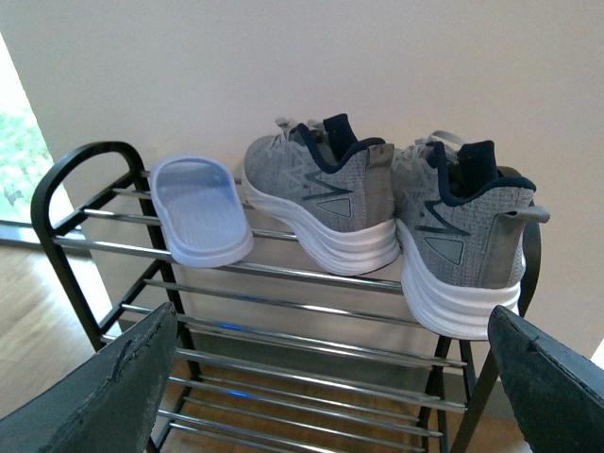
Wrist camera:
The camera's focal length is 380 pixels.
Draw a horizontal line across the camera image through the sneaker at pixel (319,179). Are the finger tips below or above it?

Below.

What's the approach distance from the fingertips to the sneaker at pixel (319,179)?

0.225m.

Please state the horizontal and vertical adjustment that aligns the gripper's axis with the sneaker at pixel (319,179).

0.006m right, 0.053m down.

